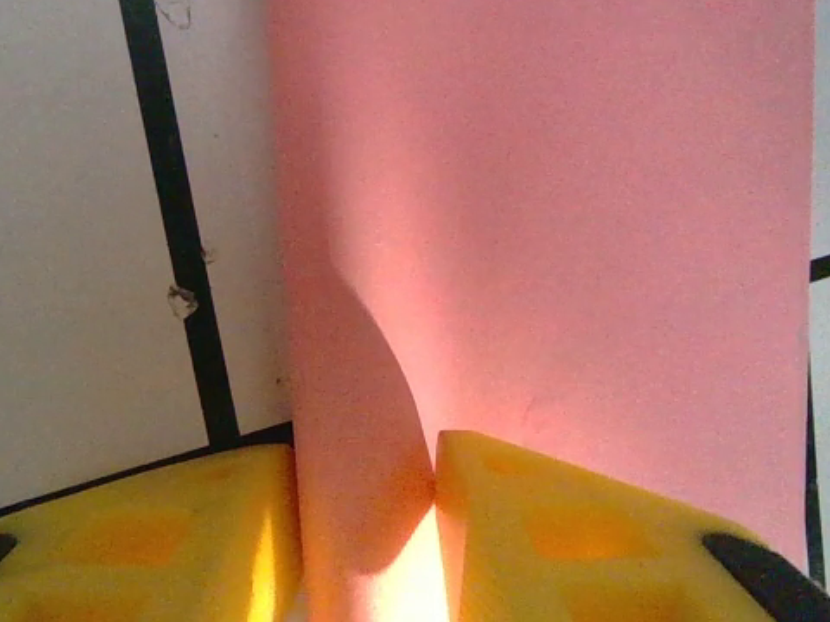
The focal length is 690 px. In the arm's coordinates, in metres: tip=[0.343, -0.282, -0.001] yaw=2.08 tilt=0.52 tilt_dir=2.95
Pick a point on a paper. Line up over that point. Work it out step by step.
Paper: at (536, 140)
Where the gripper would land: (353, 461)
Offset right in the image ≈ 0.024 m
Offset up in the image ≈ 0.044 m
Image right, in the arm's axes = (cos(yaw), sin(yaw)) = (cos(2.08), sin(2.08)) = (-0.487, 0.873)
Image up, in the arm's axes = (-sin(yaw), cos(yaw)) = (-0.873, -0.487)
Move = offset right * image right + offset up * image up = 0.024 * (-0.487, 0.873) + 0.044 * (-0.873, -0.487) = (-0.050, 0.000) m
Target = tip + move = (0.343, -0.282) + (-0.050, 0.000) = (0.293, -0.282) m
Length of the move = sqrt((-0.050)^2 + 0.000^2) = 0.050 m
Already lined up (within 0.02 m)? 0.050 >= 0.02, so no
